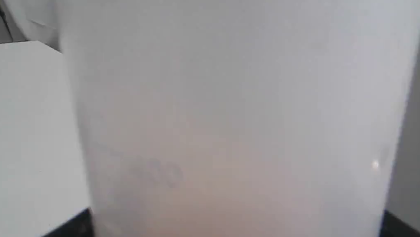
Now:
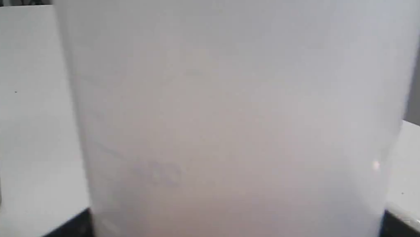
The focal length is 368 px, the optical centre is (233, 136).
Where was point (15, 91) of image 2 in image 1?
out of view
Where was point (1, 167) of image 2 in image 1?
out of view
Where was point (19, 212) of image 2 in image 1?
out of view
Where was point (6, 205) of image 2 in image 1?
out of view
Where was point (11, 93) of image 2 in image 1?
out of view
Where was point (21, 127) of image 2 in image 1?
out of view
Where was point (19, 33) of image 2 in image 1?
out of view
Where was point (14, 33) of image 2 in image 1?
out of view
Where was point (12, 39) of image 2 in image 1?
out of view
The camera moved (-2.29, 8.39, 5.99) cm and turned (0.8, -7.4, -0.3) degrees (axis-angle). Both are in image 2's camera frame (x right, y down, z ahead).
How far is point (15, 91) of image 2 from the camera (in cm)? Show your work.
Same point in image 1: out of view, so can't triangulate
Estimated depth ≈ 35.6 cm
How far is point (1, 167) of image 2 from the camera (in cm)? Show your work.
Same point in image 1: out of view, so can't triangulate
Estimated depth ≈ 24.9 cm
